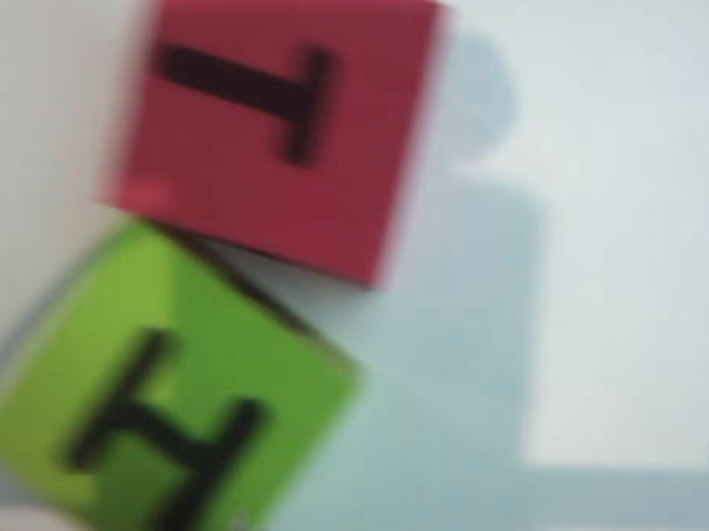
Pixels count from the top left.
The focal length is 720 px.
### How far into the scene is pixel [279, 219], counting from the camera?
~124 mm.

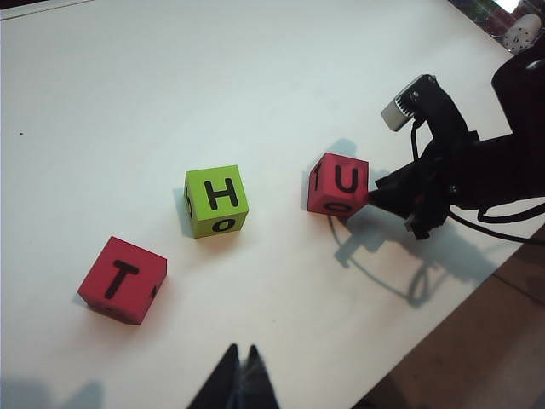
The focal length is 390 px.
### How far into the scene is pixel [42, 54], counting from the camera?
~433 mm.

